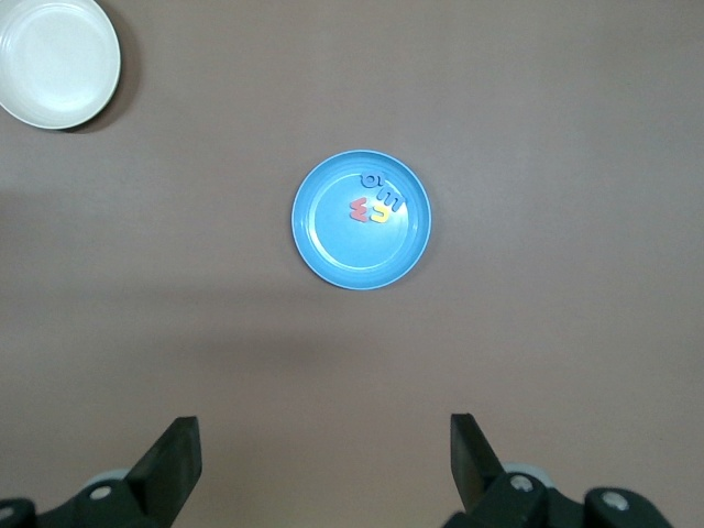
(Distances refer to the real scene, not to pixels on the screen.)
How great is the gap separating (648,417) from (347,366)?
0.46 metres

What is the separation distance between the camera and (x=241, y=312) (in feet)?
2.10

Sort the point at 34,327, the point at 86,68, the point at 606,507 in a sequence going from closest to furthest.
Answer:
the point at 606,507
the point at 86,68
the point at 34,327

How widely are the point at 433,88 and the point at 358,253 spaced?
26.1 centimetres

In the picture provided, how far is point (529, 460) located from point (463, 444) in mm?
617

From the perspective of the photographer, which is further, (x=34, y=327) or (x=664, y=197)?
(x=34, y=327)

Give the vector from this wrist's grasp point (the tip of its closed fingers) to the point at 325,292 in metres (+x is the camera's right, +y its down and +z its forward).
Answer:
(-0.033, -0.021, 0.470)

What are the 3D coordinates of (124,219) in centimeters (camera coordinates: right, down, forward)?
(-34.4, -6.9, 63.3)

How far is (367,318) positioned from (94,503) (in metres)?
0.54

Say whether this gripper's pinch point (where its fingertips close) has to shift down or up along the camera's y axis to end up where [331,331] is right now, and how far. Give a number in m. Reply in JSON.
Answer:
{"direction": "down", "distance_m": 0.039}

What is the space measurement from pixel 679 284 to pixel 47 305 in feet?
3.12

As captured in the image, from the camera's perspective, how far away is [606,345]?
0.63 m

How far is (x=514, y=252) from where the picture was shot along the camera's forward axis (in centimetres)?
62.4

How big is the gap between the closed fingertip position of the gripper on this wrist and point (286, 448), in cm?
54.6

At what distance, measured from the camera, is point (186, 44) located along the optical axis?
24.01 inches

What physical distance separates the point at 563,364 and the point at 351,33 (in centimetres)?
57.7

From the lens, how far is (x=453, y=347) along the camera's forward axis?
63.6cm

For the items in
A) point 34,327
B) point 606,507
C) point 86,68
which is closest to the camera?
point 606,507

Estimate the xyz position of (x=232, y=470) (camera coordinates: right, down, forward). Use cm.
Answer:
(-19.1, 32.0, 66.2)

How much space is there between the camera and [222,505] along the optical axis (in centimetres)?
66.8

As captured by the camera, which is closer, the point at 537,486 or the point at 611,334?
the point at 537,486

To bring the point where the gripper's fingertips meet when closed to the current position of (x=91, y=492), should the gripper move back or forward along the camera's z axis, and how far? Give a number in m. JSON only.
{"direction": "back", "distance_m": 0.062}

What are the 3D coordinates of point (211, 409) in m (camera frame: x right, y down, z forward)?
(-0.220, 0.222, 0.652)

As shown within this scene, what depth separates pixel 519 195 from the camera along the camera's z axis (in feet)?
2.03

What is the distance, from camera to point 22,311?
0.65 metres

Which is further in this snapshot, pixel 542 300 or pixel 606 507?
pixel 542 300

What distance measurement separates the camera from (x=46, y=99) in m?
0.61
